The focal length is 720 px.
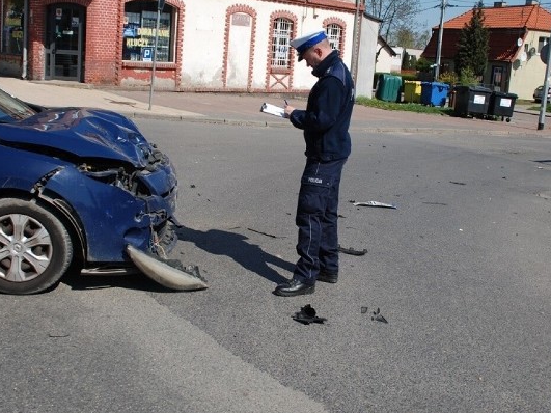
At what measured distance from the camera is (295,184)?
1029 centimetres

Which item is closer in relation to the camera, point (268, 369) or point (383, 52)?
point (268, 369)

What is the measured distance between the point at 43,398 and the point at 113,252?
4.85 feet

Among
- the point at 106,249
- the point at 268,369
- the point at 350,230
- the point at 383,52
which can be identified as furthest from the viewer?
the point at 383,52

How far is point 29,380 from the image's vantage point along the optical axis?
390 cm

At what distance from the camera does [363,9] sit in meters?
32.1

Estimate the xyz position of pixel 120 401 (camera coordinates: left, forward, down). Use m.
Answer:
(0.79, 3.74, 1.00)

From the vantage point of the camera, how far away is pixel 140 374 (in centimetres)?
405

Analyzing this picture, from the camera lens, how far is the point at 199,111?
20.4 meters

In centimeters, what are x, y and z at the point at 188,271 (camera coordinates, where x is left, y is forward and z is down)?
(65, 541, 48)

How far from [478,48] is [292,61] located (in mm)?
28744

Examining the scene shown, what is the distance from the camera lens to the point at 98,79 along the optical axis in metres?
24.8

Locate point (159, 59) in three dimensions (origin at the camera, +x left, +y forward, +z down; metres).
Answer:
(4.22, 26.24, -5.33)

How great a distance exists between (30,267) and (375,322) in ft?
7.93

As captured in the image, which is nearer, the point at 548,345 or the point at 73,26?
the point at 548,345

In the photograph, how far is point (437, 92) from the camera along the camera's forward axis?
111 ft

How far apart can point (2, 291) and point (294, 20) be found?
2608cm

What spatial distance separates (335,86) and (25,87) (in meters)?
18.6

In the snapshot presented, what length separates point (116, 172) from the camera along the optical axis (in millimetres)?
5109

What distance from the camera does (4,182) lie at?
191 inches

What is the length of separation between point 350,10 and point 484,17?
2949 centimetres

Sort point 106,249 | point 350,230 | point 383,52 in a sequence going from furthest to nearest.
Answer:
point 383,52 > point 350,230 > point 106,249

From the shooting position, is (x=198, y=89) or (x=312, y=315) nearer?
(x=312, y=315)
